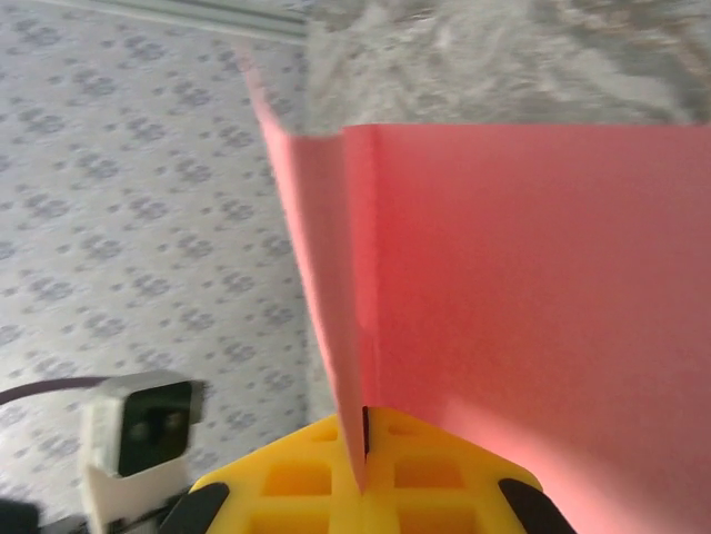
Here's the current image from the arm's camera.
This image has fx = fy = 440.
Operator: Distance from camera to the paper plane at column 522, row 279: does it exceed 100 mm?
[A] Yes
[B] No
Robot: [A]
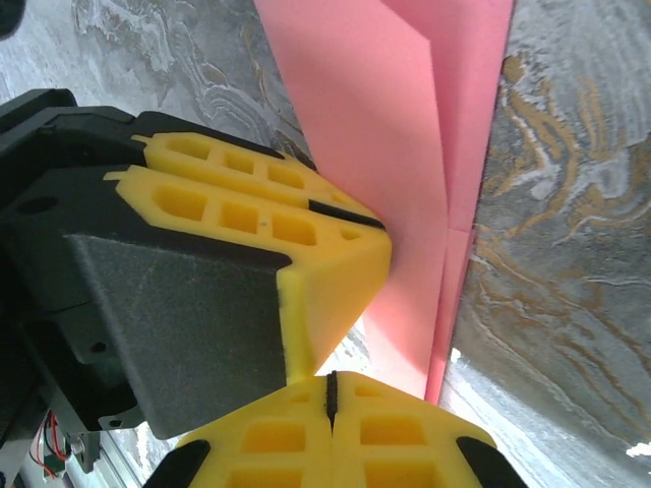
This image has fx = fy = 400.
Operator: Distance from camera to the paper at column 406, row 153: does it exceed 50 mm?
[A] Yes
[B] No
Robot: [A]
